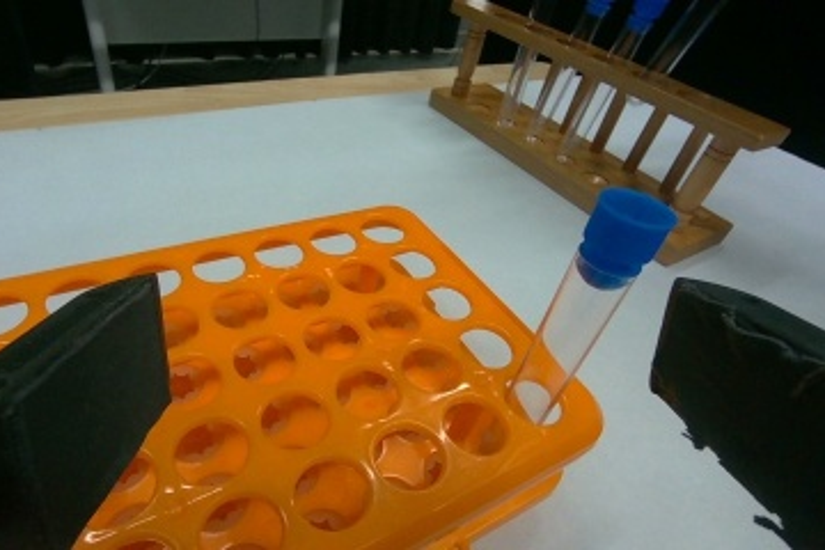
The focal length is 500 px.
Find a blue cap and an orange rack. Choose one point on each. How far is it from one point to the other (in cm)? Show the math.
Blue cap: at (631, 225), depth ≈ 10.3 cm
Orange rack: at (340, 438), depth ≈ 13.1 cm
Difference across the image ≈ 8.2 cm
Depth difference = 13.1 − 10.3 = 2.8 cm
Distance = √(difference across the image² + depth difference²) = √(8.2² + 2.8²) = 8.7 cm
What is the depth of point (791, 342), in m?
0.064
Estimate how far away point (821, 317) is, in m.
0.282
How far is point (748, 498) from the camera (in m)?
0.189
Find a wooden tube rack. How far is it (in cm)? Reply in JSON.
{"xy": [732, 131], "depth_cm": 25.5}
